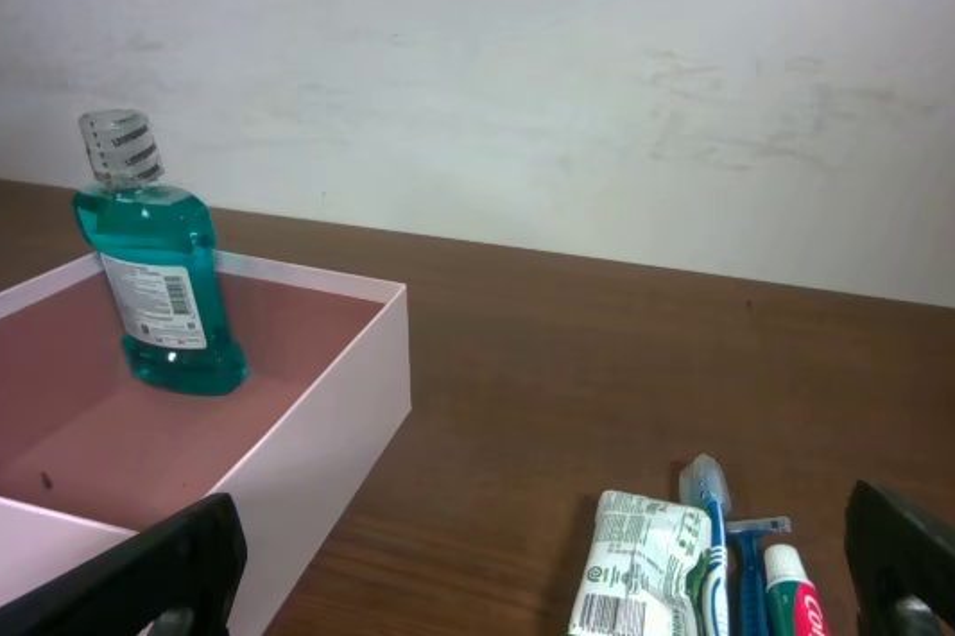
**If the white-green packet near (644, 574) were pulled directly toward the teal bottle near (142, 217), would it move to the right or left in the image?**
left

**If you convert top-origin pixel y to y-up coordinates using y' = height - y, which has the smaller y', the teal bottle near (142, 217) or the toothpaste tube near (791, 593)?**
the toothpaste tube

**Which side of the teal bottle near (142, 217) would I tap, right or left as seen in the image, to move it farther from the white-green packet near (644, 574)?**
right

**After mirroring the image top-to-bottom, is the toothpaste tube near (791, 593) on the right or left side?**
right

